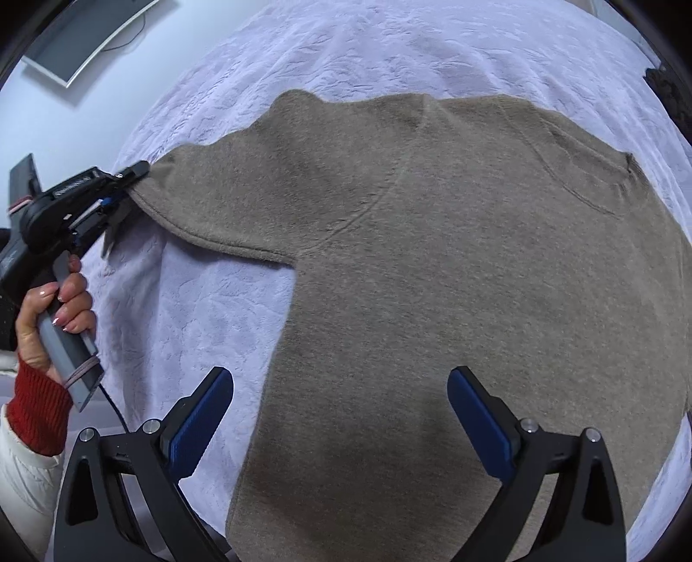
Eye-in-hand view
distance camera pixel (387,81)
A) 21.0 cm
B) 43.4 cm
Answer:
A
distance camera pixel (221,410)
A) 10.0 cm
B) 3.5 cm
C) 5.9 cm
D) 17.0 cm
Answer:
A
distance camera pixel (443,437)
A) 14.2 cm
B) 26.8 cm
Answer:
A
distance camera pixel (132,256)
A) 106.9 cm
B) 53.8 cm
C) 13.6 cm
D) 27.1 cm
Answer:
D
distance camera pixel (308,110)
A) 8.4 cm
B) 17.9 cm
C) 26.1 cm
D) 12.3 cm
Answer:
B
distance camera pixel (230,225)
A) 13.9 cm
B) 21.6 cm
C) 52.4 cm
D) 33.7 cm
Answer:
B
